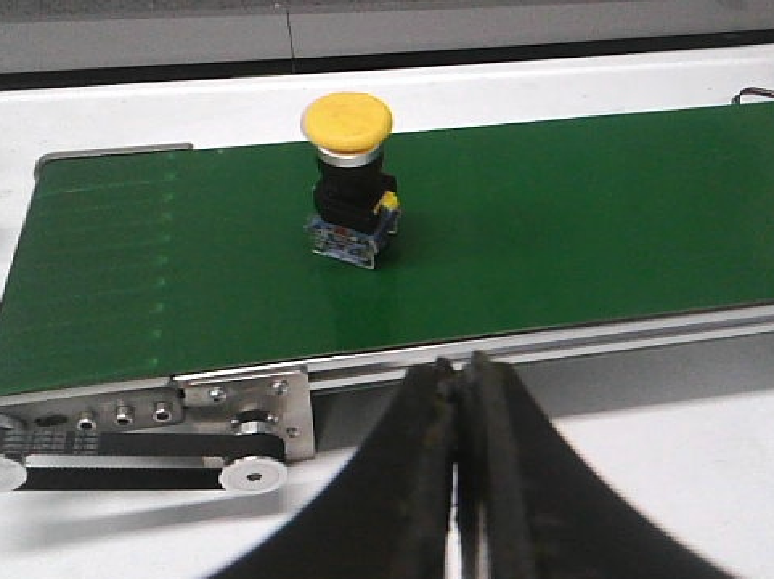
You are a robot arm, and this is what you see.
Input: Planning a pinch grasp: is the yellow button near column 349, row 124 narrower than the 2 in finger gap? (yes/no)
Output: Yes
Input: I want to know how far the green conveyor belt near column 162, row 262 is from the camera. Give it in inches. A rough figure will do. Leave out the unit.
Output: 14
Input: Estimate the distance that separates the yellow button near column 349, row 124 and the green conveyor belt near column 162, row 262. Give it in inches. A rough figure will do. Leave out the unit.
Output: 4
